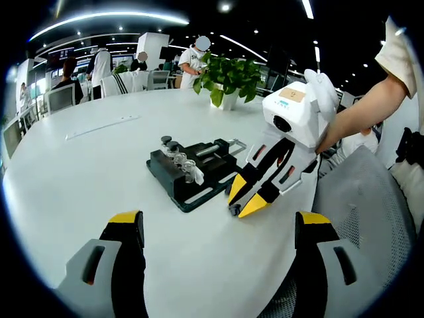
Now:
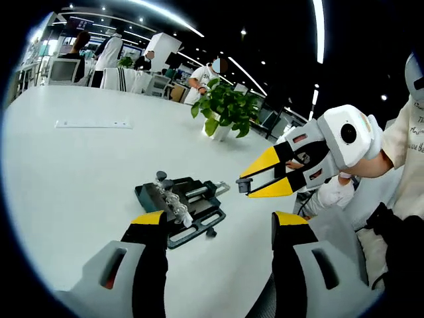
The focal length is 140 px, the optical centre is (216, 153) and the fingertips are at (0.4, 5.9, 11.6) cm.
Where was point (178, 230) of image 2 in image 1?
[194, 191]
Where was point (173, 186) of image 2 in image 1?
[182, 149]
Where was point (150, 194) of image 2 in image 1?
[158, 160]
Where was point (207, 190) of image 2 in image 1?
[218, 148]
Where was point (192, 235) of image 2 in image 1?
[209, 195]
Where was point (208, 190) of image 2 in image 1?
[220, 148]
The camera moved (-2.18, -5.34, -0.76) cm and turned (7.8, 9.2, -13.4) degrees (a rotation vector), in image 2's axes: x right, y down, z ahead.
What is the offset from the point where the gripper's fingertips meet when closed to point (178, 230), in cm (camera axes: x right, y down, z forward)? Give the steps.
Same point in image 1: (194, 191)
Lens distortion: too large to triangulate
Depth by eye ≈ 20.1 cm
Right of the camera ≈ -6.4 cm
Down from the camera ≈ 12.7 cm
Offset = (right, down, depth) - fingertips = (-6.4, 12.7, 20.1) - (0.4, 5.9, 11.6) = (-6.8, 6.8, 8.5) cm
If I closed now, would that point be between the fingertips? no
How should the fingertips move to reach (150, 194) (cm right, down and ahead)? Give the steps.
Same point in image 1: (158, 160)
Lens distortion: too large to triangulate
Depth by eye ≈ 19.2 cm
Right of the camera ≈ -10.3 cm
Down from the camera ≈ 6.3 cm
Offset = (right, down, depth) - fingertips = (-10.3, 6.3, 19.2) - (0.4, 5.9, 11.6) = (-10.7, 0.4, 7.6) cm
If I closed now, would that point be between the fingertips? no
